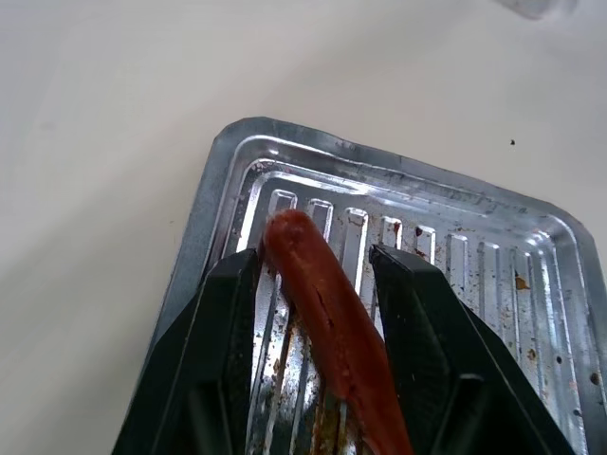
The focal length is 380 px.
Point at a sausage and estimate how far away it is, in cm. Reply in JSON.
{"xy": [351, 357], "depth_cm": 10.2}
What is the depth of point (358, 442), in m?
0.109
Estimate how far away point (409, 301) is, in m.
0.074
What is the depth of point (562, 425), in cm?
12.4
